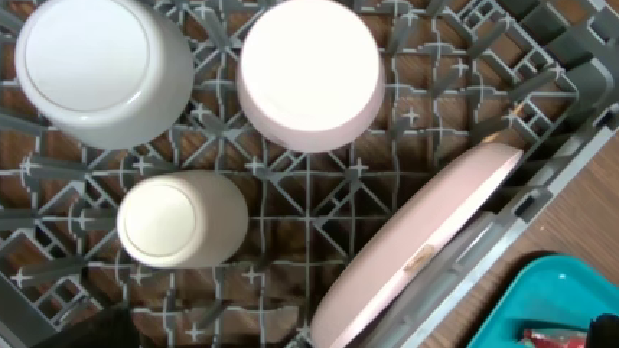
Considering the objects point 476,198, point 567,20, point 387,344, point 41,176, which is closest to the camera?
point 476,198

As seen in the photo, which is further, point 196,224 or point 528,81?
point 528,81

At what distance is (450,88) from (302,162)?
0.152 meters

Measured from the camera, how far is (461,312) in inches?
16.21

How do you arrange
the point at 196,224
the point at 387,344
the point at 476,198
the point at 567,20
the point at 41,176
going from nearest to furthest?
the point at 476,198
the point at 196,224
the point at 387,344
the point at 567,20
the point at 41,176

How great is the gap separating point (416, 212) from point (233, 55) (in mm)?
254

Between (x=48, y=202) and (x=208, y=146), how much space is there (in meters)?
0.135

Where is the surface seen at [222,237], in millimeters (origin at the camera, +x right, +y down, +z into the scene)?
(-59, 44, 333)

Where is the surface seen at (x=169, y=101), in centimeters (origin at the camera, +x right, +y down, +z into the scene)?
(-10.2, -5.3, 35.8)

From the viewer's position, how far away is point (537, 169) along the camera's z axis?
36.7 centimetres

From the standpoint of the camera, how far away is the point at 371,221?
40.2cm

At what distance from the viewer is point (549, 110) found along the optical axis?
0.407 metres

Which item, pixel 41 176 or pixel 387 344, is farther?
pixel 41 176

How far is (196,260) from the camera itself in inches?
12.34

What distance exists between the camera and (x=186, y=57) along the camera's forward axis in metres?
0.370

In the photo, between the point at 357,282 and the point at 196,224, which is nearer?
the point at 357,282

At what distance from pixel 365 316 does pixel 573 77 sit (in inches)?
12.19

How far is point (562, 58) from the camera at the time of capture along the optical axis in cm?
39.7

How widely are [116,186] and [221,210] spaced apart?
12.7 centimetres

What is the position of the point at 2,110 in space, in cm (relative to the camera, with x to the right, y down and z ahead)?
(-23.8, -5.0, 39.3)

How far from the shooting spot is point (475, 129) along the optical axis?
0.408 metres

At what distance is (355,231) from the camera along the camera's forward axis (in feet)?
1.316

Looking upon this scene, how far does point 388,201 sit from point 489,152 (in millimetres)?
168
